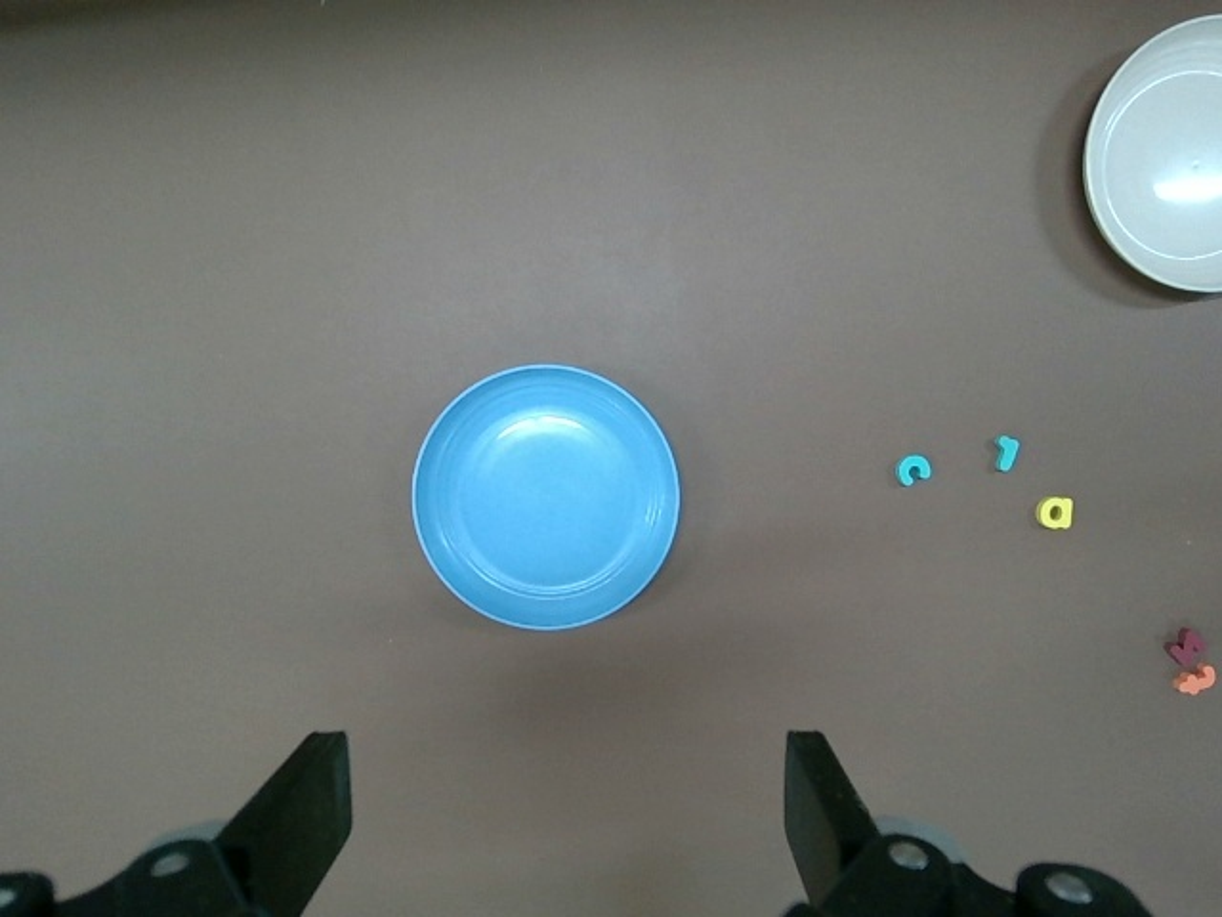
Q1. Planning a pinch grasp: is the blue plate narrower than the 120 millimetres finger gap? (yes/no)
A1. no

